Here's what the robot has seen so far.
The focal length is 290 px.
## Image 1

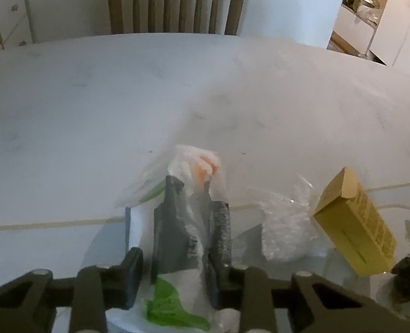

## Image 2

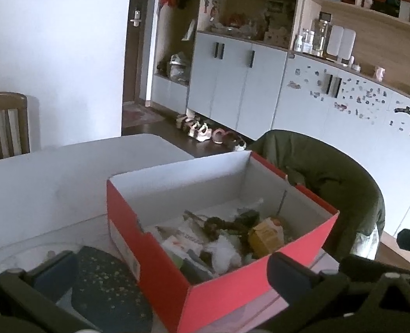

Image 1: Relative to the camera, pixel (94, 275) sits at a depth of nine centimetres.
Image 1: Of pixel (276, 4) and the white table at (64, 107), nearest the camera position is the white table at (64, 107).
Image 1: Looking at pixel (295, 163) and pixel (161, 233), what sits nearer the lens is pixel (161, 233).
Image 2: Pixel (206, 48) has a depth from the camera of two hundred forty-four centimetres.
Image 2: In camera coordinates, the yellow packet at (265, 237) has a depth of thirty-nine centimetres.
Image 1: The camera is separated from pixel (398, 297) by seventeen centimetres.
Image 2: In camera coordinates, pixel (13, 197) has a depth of forty-five centimetres.
